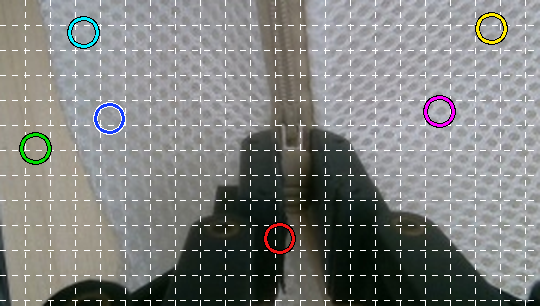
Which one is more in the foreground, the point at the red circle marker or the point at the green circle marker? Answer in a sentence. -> Between the point at the red circle marker and the point at the green circle marker, the one more in the foreground is the point at the red circle marker.
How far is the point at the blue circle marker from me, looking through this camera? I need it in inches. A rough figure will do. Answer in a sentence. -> In this image, the depth of the point at the blue circle marker is roughly 5 in.
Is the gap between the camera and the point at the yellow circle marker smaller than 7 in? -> yes
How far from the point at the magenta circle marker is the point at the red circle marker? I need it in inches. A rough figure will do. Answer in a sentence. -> The distance of the point at the red circle marker from the point at the magenta circle marker is about 3 in.
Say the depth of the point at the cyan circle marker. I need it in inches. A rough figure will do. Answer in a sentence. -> The point at the cyan circle marker is at a depth of 5 in.
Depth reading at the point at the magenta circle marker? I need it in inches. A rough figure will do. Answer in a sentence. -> The range from the camera to the point at the magenta circle marker is 5 in.
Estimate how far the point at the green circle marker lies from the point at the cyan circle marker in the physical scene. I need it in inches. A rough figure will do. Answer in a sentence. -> The straight-line distance between the point at the cyan circle marker and the point at the green circle marker is 2 in.
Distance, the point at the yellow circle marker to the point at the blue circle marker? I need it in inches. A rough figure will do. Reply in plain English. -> Straight-line distance, the point at the yellow circle marker to the point at the blue circle marker: 5 in.
